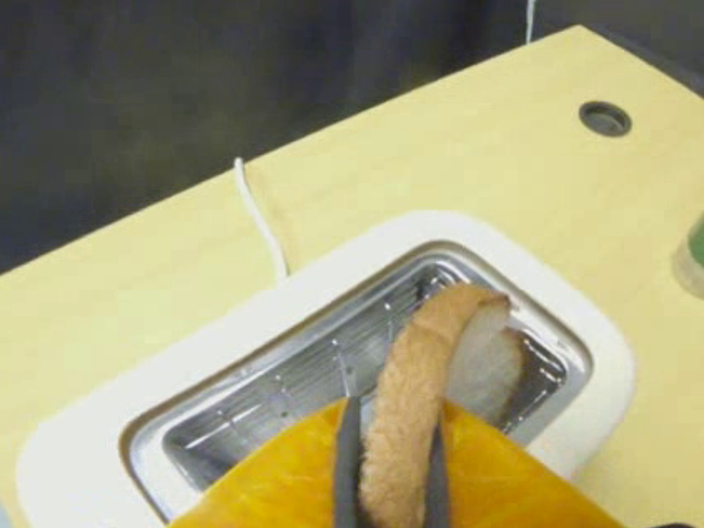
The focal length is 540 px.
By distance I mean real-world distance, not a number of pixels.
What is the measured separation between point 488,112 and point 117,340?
0.40 meters

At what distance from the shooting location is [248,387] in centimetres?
18.6

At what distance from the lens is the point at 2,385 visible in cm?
34.1

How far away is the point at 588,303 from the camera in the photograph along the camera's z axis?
0.18m

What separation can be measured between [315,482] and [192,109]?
58.8cm

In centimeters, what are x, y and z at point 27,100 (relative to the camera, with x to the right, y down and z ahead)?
(-35.4, -18.4, 48.6)

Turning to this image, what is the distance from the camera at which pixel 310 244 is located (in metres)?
0.41

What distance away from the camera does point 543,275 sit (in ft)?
0.64

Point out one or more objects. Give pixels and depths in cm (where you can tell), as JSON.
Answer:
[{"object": "white toaster", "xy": [601, 370], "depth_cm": 16.9}, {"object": "pale wooden table", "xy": [485, 154], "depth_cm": 45.8}, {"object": "white cable", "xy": [260, 220]}]

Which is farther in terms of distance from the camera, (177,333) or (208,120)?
(208,120)

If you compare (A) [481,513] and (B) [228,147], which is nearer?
(A) [481,513]

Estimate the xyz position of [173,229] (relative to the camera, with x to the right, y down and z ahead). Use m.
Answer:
(-0.144, -0.029, 0.424)

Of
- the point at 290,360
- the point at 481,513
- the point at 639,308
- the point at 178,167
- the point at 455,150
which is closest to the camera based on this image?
the point at 481,513

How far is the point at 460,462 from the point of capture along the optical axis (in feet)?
0.36

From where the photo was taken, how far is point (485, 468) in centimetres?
10.4

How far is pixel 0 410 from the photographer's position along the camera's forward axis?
0.33m

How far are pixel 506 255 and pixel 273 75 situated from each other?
51.7 cm

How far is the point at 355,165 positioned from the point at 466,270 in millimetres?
270
